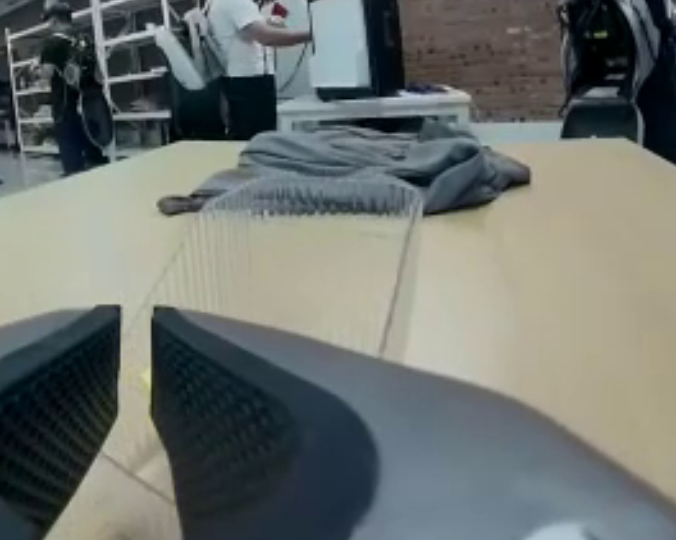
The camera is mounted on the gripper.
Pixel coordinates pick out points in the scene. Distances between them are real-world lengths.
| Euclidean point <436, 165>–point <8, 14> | 219 in |
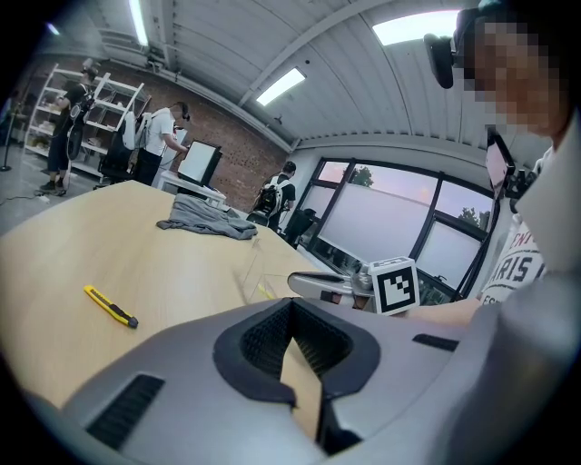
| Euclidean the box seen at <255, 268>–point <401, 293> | 11 in |
